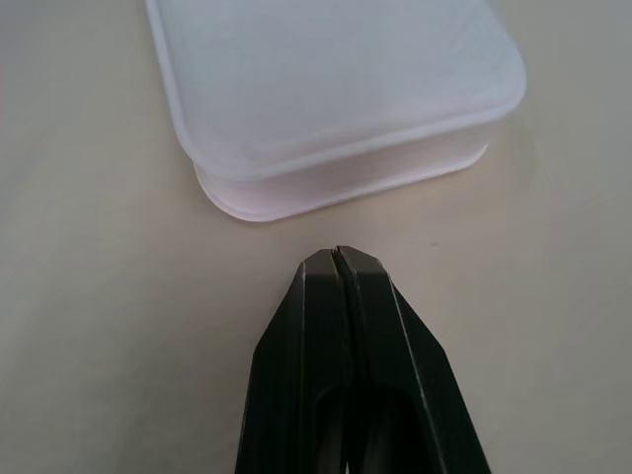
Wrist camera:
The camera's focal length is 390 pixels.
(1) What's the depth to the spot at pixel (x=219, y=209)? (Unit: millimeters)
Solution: ~112 mm
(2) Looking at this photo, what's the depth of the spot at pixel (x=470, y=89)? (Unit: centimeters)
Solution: ~10.1 cm
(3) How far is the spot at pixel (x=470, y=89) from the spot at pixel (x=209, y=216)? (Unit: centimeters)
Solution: ~7.9 cm
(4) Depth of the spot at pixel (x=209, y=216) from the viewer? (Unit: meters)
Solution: ~0.111 m
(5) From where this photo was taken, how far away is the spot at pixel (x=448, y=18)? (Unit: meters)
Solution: ~0.111 m
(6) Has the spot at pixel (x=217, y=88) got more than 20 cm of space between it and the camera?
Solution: no
